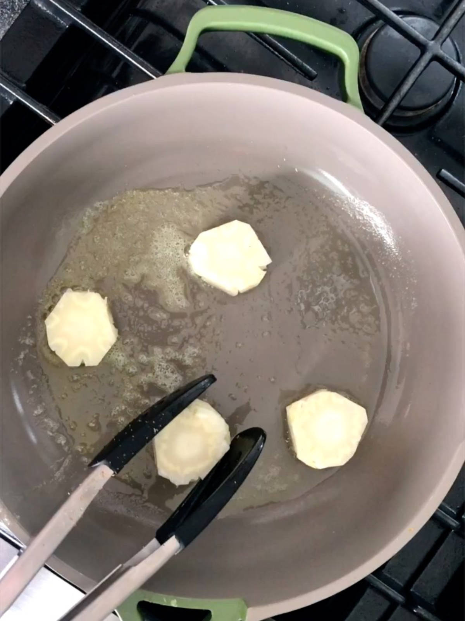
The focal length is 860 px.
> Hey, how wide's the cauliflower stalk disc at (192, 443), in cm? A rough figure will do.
Around 5 cm
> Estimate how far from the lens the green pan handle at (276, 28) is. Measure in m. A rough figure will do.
Around 0.49 m
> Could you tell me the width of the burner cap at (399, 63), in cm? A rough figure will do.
Around 6 cm
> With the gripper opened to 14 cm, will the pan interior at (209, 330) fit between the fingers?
No
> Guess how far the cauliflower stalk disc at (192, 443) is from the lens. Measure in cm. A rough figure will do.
Around 54 cm
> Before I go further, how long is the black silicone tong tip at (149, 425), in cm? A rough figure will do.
Around 9 cm
